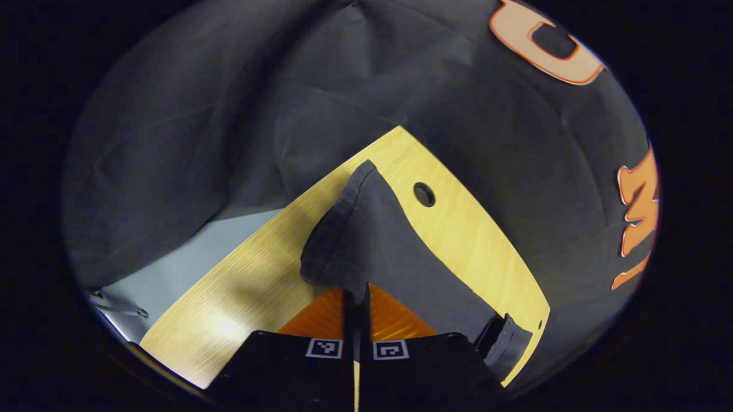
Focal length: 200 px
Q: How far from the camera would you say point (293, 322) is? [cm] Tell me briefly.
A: Point (293, 322) lies at roughly 7.9 centimetres from the camera.
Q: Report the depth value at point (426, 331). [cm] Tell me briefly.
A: Point (426, 331) lies at roughly 7.7 centimetres from the camera.
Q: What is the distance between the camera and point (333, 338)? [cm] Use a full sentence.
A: The distance between the camera and point (333, 338) comes out to 6.9 centimetres.
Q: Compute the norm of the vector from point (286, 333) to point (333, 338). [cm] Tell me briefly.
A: From point (286, 333) to point (333, 338) it is 2.2 centimetres.
